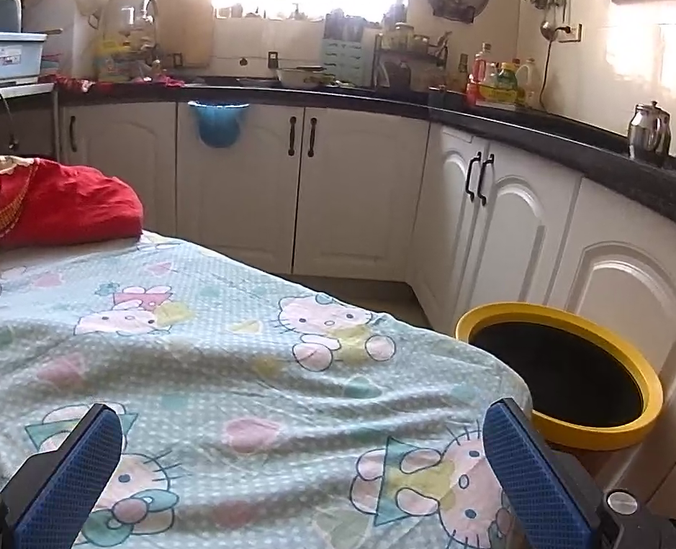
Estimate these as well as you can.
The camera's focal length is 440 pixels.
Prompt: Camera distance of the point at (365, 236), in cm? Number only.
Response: 154.7

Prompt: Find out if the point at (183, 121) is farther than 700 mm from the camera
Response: Yes.

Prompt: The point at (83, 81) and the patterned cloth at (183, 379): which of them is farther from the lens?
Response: point at (83, 81)

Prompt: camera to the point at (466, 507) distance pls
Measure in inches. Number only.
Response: 8.5

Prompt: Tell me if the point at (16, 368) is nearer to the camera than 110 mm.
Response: No.

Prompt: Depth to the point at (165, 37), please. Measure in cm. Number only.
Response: 159.5

